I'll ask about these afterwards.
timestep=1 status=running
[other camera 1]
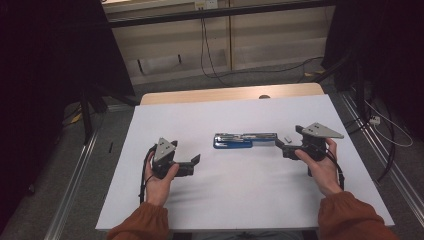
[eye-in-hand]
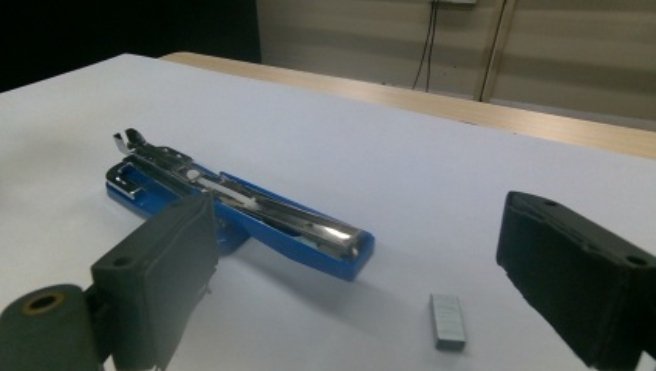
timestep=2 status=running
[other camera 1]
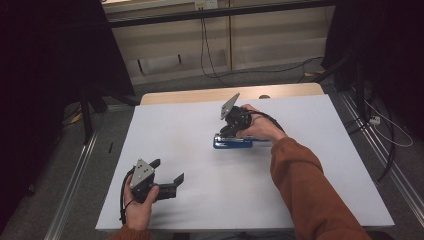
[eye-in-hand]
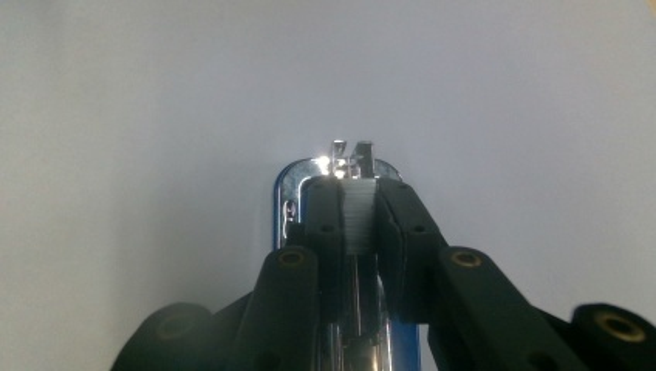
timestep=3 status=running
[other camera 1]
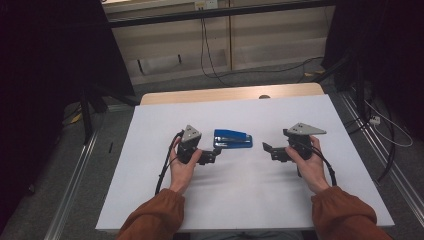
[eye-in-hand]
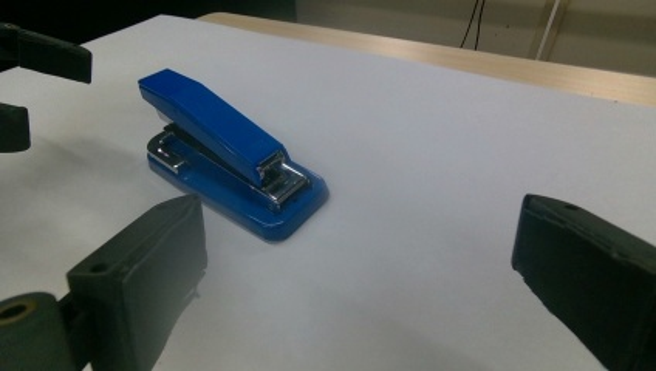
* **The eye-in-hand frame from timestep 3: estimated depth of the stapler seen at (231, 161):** 7.2in
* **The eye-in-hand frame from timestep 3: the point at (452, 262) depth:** 6.3in
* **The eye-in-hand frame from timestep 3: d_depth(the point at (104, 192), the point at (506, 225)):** 1.9in
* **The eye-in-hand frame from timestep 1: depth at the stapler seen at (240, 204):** 7.5in
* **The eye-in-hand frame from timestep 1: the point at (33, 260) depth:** 8.1in
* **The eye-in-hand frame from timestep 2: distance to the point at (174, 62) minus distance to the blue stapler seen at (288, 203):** 1.6in
